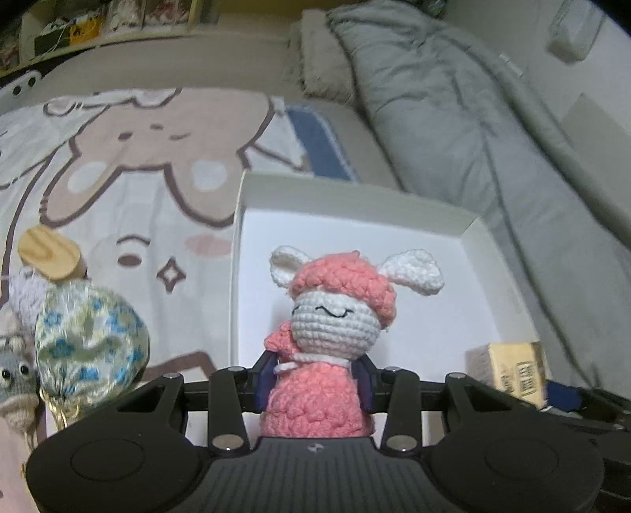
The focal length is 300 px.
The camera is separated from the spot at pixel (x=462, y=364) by 274 millimeters.
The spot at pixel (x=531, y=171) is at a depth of 341 millimeters.
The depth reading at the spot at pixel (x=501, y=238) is 338 millimeters.
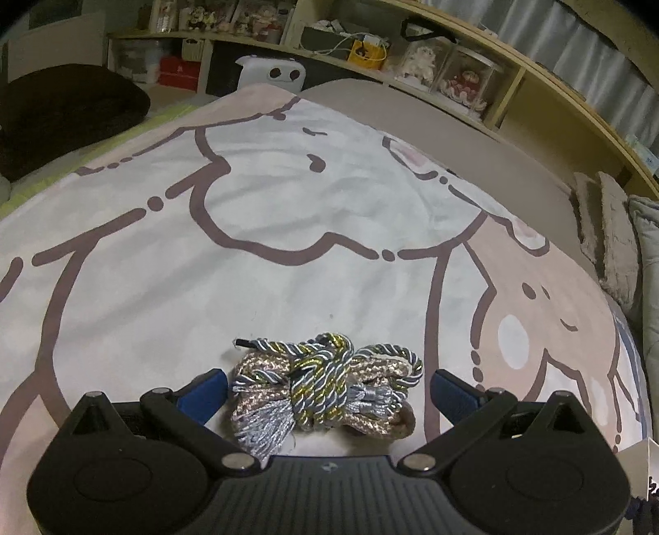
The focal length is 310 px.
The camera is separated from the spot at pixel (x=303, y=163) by 291 millimeters.
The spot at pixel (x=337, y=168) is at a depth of 309 millimeters.
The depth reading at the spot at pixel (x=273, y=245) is 211 millimeters.
